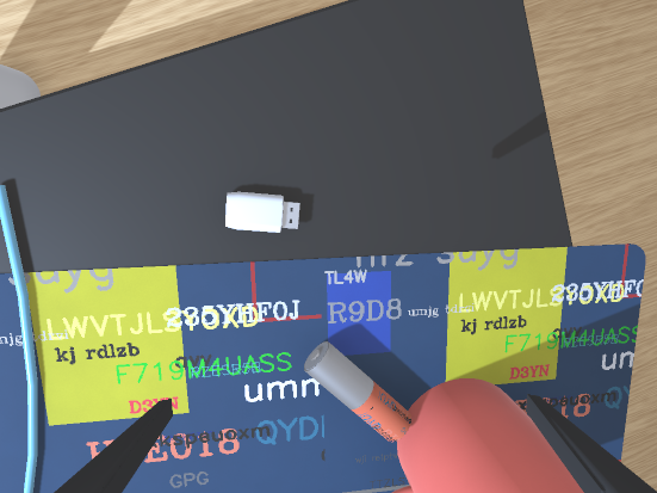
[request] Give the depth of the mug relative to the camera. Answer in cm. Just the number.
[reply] 21.4
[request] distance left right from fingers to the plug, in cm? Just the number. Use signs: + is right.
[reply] -4.5
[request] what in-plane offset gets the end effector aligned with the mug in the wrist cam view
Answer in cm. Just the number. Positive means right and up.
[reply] [+6.4, -7.0]
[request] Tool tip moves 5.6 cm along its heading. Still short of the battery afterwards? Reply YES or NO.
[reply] YES
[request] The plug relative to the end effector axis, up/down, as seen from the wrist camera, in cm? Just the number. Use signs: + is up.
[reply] +4.4
